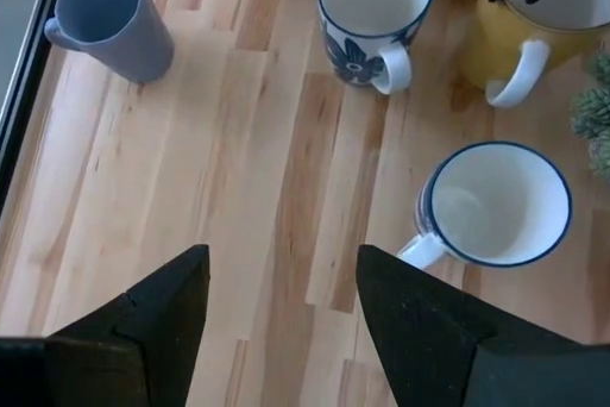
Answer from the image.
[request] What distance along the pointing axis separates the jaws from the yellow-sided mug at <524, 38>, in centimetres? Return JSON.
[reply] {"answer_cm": 19.5}
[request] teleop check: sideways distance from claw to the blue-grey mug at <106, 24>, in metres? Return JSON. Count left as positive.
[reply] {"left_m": 0.165}
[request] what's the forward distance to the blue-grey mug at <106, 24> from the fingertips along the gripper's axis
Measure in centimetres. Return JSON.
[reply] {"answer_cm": 34.0}
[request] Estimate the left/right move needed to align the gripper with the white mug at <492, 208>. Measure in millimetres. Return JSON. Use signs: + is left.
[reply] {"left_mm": -195}
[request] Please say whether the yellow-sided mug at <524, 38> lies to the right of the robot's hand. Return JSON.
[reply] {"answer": true}
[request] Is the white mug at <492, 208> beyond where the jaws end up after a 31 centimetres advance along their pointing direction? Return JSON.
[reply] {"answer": false}
